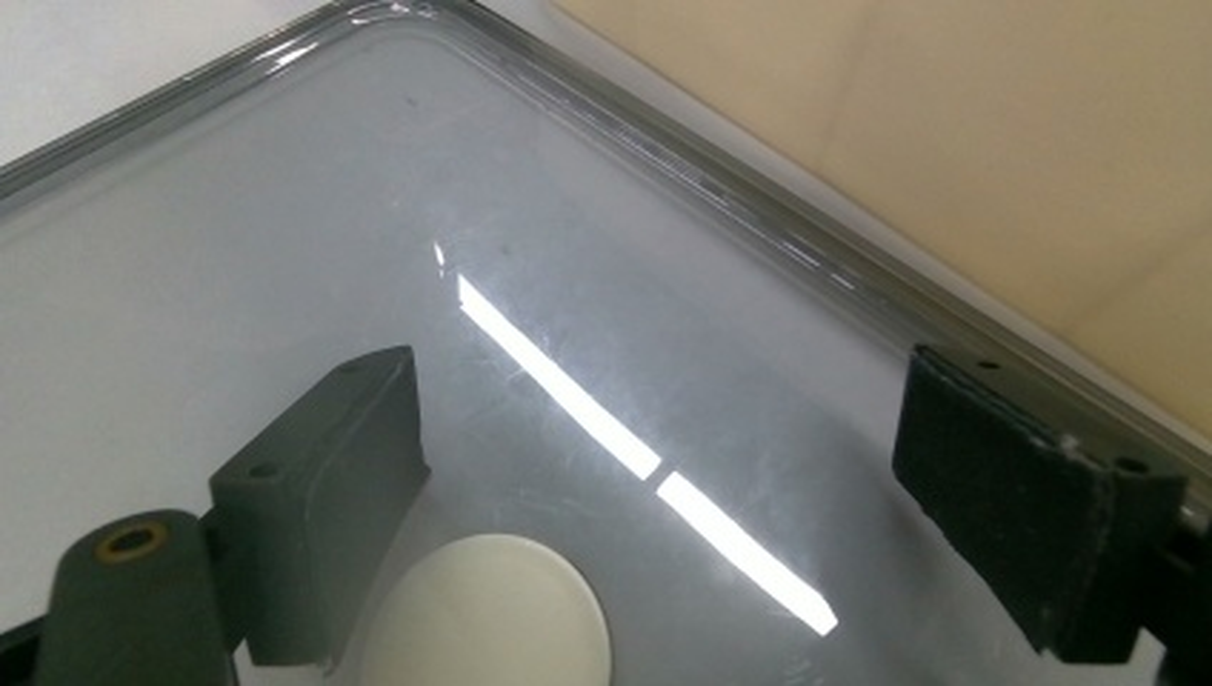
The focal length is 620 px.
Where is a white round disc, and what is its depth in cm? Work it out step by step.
Position in the image: (490, 615)
Edge pixels: (381, 610), (598, 610)
Span in pixels = 598 - 381 = 217 px
Actual span ≈ 3.3 cm
Depth = focal length × actual span / span in pixels = 620 × 3.3 / 217 = 9.4 cm
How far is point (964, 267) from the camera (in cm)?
12.0
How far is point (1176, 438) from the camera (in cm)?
10.6
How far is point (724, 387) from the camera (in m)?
0.114
